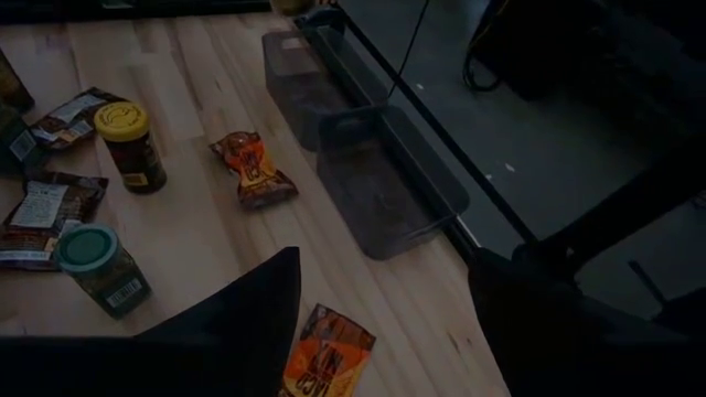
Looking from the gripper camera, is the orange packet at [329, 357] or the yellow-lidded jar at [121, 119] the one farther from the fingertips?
The yellow-lidded jar
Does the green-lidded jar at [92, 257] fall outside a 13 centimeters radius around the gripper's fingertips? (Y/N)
Y
